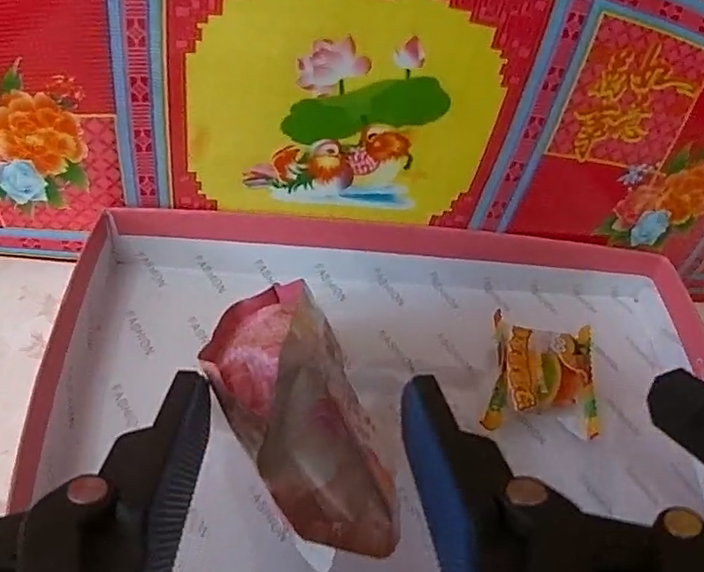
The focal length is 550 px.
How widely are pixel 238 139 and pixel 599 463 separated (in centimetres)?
20.1

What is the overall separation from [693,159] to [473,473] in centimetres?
21.0

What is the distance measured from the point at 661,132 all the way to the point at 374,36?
0.443 feet

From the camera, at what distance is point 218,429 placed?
190 millimetres

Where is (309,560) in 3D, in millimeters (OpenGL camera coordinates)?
(-13, -94, -166)

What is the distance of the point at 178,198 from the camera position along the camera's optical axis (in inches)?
8.29

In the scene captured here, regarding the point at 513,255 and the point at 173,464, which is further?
the point at 513,255

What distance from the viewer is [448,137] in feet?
0.655

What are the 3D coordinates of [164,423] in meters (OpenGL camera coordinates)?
(-0.035, -0.027, -0.096)

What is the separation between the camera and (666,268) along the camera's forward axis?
0.253 m

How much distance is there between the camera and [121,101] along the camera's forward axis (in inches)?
6.77

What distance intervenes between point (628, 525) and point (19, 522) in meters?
0.100

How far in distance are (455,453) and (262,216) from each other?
15.1 centimetres

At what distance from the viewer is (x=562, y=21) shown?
16.3cm

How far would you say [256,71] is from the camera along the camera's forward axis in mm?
170

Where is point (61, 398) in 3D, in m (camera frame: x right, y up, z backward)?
(-0.101, -0.041, -0.168)

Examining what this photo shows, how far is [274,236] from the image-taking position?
228 millimetres

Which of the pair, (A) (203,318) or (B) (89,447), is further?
(A) (203,318)

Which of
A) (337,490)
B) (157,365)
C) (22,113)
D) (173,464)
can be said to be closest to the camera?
(173,464)

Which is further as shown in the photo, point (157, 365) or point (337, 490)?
point (157, 365)

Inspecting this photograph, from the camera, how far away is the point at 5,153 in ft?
0.588

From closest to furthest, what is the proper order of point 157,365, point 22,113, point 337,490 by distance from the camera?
point 337,490
point 22,113
point 157,365

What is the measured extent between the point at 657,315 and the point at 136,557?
27.4 cm
